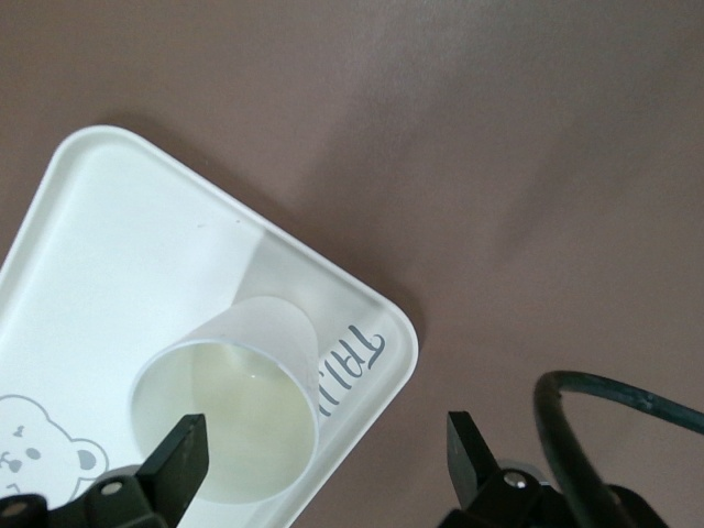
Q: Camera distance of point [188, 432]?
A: about 5.3 inches
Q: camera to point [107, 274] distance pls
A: about 9.5 inches
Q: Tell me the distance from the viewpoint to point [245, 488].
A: about 7.0 inches
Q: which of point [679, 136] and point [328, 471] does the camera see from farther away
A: point [328, 471]
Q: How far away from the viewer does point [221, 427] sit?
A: about 8.0 inches
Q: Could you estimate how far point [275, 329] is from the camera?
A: about 7.5 inches
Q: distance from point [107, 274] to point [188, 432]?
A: about 5.8 inches
